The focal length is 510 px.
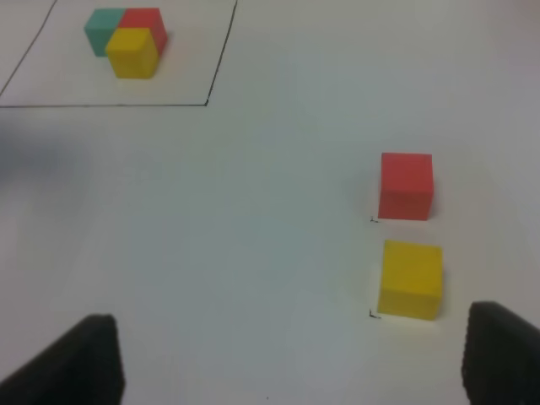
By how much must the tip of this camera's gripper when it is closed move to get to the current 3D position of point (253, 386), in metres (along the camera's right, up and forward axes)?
(-0.014, -0.083, 0.202)

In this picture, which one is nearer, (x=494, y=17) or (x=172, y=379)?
(x=172, y=379)

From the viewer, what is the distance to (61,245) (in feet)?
1.33

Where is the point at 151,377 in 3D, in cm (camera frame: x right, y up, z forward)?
(-7.6, -11.2, 33.3)

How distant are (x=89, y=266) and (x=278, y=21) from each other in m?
0.34

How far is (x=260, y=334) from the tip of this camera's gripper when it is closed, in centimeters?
23.1

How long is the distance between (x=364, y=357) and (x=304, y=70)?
0.972 feet

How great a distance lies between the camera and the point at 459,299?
345 mm

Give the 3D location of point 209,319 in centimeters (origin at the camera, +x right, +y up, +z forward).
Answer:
(-4.1, -7.9, 35.4)

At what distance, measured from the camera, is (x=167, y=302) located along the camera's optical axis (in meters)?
0.37

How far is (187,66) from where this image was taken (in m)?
0.52

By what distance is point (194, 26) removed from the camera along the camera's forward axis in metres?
0.57

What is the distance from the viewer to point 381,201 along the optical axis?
37.5 centimetres

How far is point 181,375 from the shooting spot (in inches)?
13.06

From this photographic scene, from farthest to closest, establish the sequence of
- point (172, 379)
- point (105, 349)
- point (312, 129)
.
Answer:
point (312, 129), point (172, 379), point (105, 349)

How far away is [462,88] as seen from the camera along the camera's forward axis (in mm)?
470

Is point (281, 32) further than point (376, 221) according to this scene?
Yes

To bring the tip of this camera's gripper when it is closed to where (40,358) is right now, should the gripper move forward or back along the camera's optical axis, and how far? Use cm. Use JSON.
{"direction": "back", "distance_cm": 2.5}

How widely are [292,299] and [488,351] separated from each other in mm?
247

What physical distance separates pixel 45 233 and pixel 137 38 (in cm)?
20.7

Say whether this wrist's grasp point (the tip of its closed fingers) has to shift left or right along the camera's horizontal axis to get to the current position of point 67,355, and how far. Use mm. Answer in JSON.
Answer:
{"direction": "left", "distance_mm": 43}

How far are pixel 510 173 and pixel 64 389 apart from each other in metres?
0.39

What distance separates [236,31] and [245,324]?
34.6 centimetres

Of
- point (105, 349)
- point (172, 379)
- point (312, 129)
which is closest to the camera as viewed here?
point (105, 349)

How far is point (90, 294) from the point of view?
37.6 centimetres

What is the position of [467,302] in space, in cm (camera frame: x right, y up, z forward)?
(13.4, -6.5, 34.3)

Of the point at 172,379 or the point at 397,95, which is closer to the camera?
the point at 172,379
